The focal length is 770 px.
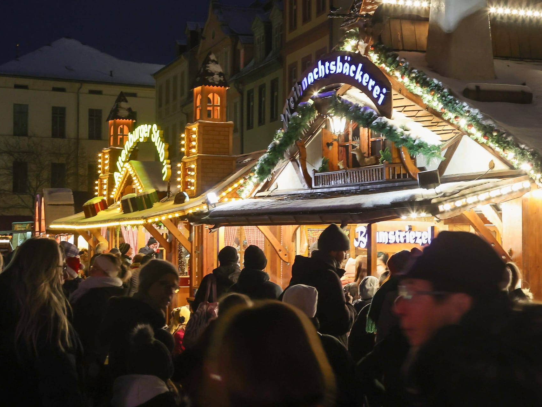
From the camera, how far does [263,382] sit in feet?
7.93

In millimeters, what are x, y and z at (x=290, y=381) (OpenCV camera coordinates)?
(60, 558, 2425)

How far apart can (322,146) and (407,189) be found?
2931mm

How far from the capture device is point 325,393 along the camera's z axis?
251 centimetres

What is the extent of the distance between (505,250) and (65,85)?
2036 inches

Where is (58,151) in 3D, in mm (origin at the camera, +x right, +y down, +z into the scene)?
(-15201, -3687, 55442)

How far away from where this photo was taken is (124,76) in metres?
58.3

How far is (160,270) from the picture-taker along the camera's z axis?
497 centimetres

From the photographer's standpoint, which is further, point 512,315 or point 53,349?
point 53,349

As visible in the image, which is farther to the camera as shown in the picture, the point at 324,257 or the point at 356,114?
the point at 356,114

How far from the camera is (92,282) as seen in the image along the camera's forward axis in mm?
5891

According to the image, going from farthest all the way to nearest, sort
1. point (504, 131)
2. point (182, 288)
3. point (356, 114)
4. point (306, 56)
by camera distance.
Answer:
point (306, 56) > point (182, 288) > point (356, 114) > point (504, 131)

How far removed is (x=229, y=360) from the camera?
2.47m

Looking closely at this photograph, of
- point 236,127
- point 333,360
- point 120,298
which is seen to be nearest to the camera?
point 333,360

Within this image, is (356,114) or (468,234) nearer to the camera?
(468,234)

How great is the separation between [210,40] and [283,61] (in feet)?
32.4

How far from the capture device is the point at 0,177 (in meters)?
54.8

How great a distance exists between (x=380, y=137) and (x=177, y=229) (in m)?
6.61

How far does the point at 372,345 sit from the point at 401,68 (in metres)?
5.69

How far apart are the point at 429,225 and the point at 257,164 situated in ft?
11.5

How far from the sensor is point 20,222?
3942cm

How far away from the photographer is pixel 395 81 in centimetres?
1095

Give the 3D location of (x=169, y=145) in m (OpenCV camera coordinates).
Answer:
(-2.68, -1.54, 20.54)
